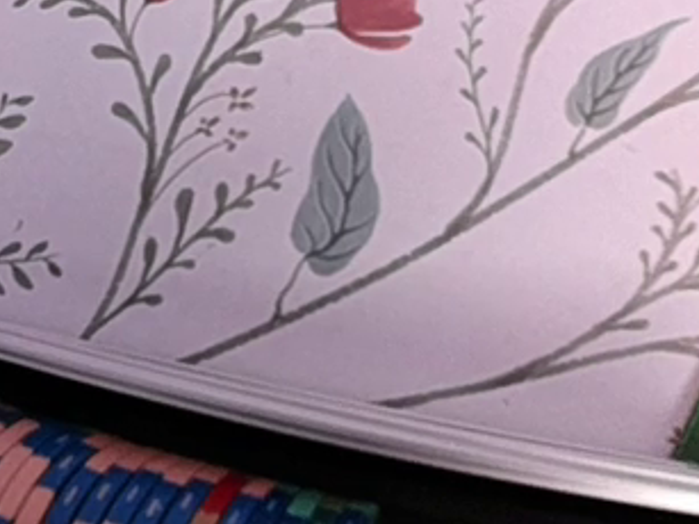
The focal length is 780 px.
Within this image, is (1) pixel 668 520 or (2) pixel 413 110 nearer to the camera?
(1) pixel 668 520

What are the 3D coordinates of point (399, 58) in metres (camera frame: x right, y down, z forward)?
(0.010, -0.037, 0.138)

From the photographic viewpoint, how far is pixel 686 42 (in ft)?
0.442

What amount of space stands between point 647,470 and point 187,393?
62 millimetres

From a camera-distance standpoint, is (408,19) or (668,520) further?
(408,19)

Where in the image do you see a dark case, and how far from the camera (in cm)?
(447, 456), 9.7 cm

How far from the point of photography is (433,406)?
131mm

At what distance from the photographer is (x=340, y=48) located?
139 mm

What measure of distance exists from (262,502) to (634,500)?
4.8cm

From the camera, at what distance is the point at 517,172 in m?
0.134

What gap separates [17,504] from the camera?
90 millimetres

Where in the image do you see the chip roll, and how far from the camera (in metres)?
(10, 518), 0.089 metres

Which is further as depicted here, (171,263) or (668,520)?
(171,263)

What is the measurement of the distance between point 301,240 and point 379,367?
2.6 cm

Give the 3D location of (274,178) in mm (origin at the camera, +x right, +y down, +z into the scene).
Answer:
(-13, -15, 137)

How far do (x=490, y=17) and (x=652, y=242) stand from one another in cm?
5.0

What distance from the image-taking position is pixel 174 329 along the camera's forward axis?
135 mm

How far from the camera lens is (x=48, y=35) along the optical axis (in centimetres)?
14.3

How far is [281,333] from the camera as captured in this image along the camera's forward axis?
134 millimetres
